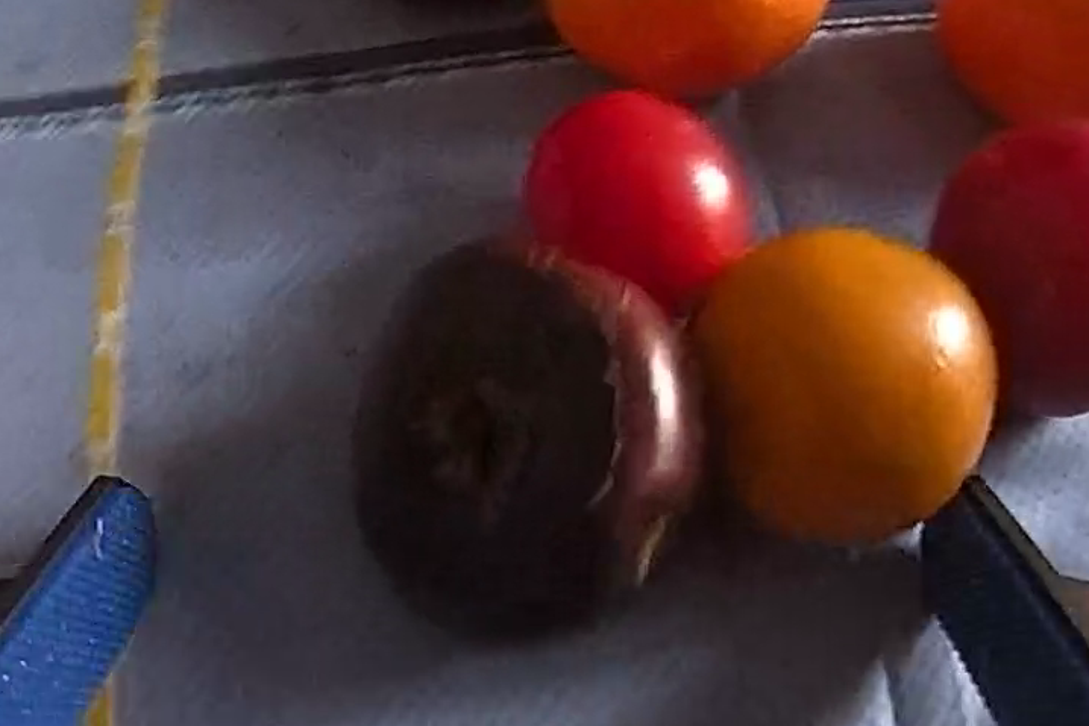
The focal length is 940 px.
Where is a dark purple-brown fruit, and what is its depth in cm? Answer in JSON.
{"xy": [528, 417], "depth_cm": 9.6}
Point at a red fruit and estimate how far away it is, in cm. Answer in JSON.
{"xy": [1067, 225], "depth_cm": 10.3}
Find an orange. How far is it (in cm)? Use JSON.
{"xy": [848, 363], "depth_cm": 9.5}
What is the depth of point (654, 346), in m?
0.099
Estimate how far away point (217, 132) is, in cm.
15.2
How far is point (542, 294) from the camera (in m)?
0.101
